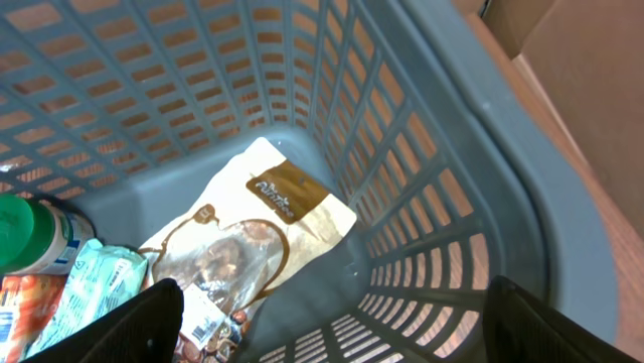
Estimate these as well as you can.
**Question:** Determine whether the surface at (591, 24) or the surface at (127, 18) is closer to the camera.
**Answer:** The surface at (127, 18)

**Question:** Tell me how far it is between the surface at (127, 18) and the surface at (591, 24). A rough figure will do.
**Answer:** About 485 mm

**Question:** How long would a straight line from the surface at (548, 246) to the surface at (500, 236) be? A rough figure will do.
**Answer:** About 22 mm

**Question:** How far away from the viewer does the surface at (548, 246) sit? A rough figure will do.
**Answer:** About 110 mm

